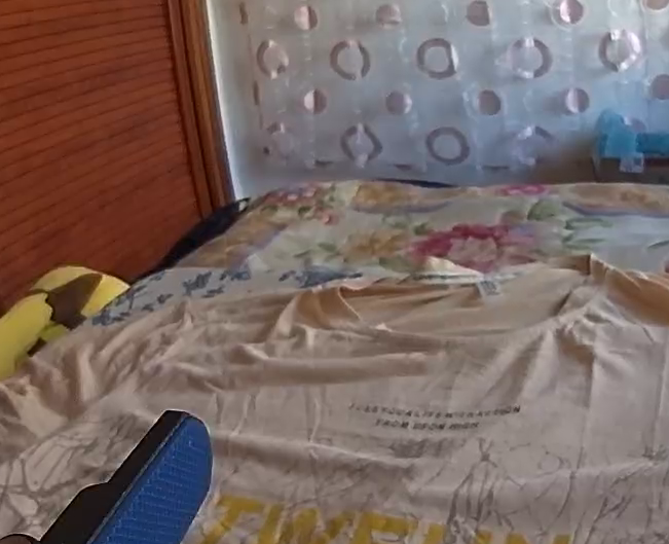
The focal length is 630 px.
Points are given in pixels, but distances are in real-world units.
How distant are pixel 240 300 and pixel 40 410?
0.194 m

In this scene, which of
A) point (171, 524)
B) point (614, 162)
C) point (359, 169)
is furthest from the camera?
point (359, 169)

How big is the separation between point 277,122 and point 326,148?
0.218m

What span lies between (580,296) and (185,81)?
4.008ft

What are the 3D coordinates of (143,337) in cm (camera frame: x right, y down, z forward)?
(-16.0, 5.5, 51.0)

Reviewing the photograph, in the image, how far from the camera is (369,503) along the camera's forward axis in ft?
0.980

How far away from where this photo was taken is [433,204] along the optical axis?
58.21 inches

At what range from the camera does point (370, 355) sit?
42.3cm

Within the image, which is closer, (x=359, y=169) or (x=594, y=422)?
(x=594, y=422)

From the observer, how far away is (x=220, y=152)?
8.175 feet

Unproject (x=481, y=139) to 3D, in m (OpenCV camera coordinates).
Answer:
(0.506, -0.464, 2.136)

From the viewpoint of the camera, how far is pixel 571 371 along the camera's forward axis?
1.185 ft

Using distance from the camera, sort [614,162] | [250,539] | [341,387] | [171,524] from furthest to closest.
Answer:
[614,162]
[341,387]
[250,539]
[171,524]

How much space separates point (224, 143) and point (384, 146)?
674mm

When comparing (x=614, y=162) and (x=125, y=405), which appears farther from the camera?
(x=614, y=162)

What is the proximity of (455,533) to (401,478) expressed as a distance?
0.046m

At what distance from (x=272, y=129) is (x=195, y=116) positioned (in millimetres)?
945

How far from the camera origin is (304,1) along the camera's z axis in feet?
7.056

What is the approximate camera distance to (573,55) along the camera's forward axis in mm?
1910

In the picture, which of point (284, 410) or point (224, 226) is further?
point (224, 226)

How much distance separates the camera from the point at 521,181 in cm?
214.6

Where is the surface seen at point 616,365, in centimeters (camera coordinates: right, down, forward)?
(16.9, 5.9, 35.6)

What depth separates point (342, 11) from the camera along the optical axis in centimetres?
212.1
